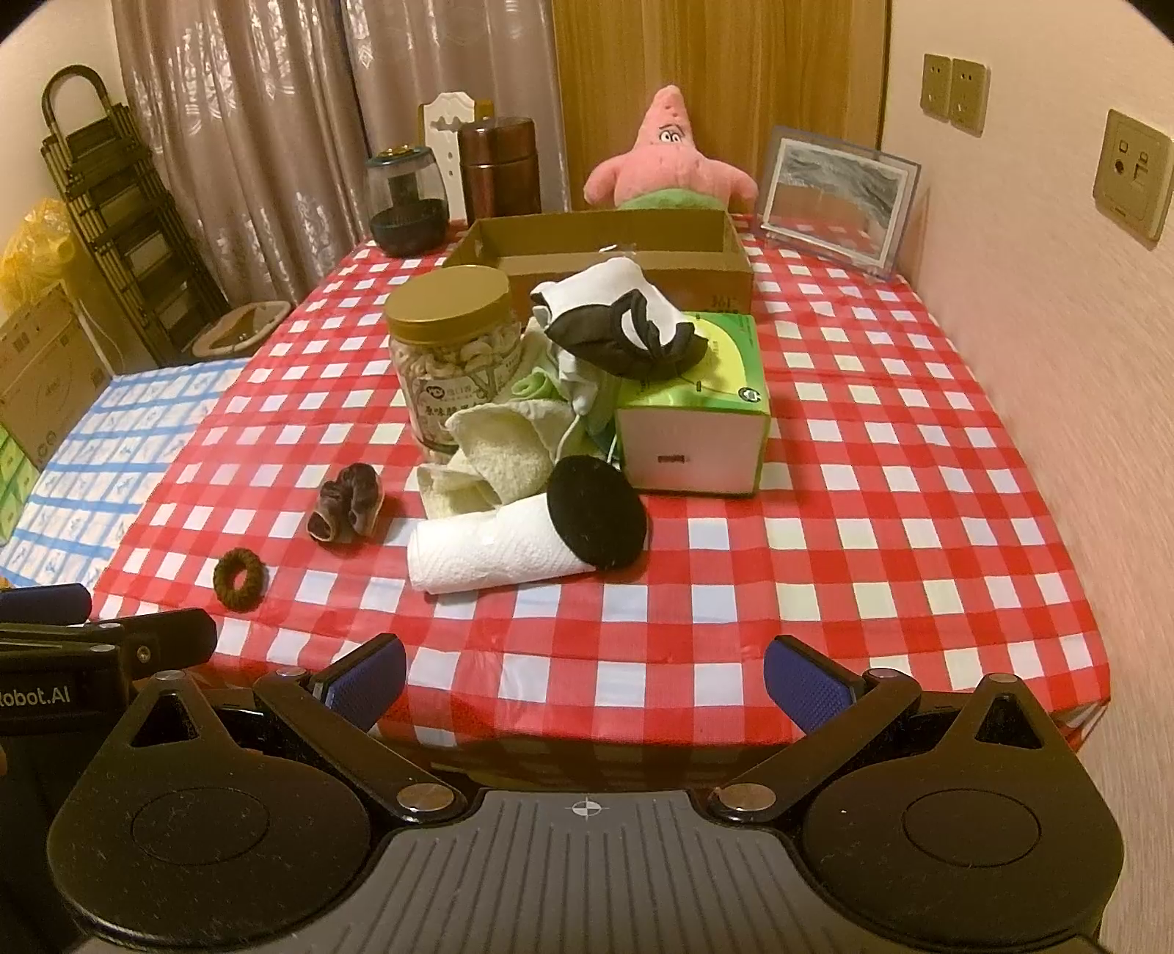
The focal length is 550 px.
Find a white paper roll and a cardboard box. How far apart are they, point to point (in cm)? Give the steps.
White paper roll: pixel (511, 544), depth ≈ 33.6 cm
Cardboard box: pixel (690, 432), depth ≈ 34.1 cm
Offset in the image plane ≈ 13.2 cm
Depth offset = 34.1 − 33.6 = 0.5 cm
Total distance = √(offset in the image plane² + depth offset²) = √(13.2² + 0.5²) = 13.2 cm
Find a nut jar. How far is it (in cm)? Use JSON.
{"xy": [454, 329], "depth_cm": 33.7}
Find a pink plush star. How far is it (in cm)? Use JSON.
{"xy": [662, 160], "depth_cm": 61.1}
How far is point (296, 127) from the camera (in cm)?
132.5
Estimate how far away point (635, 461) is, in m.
0.367
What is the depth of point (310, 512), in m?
0.401
